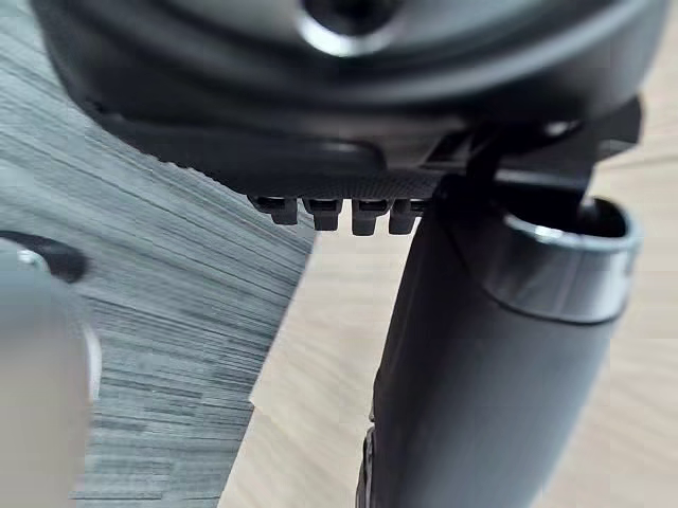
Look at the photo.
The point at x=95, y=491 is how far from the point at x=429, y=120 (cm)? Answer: 78.9
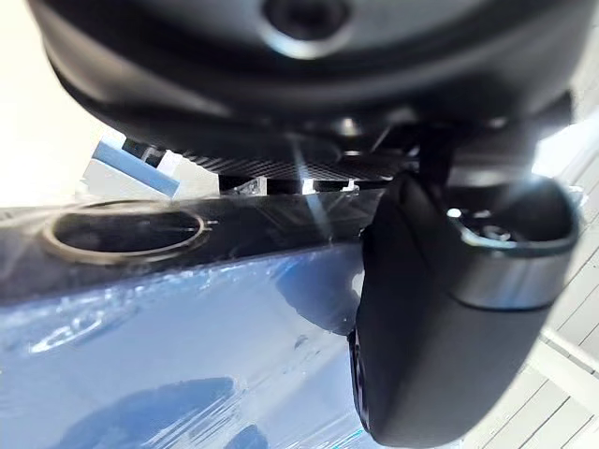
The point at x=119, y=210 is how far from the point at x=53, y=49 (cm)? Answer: 3.4
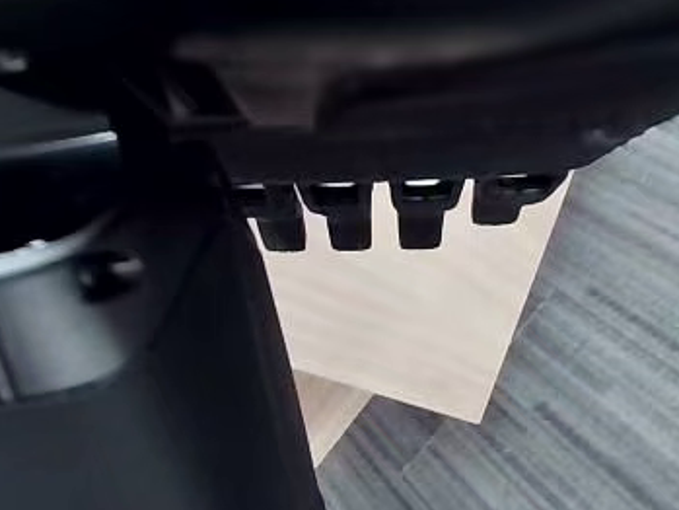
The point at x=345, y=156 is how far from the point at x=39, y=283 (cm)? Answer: 4.1
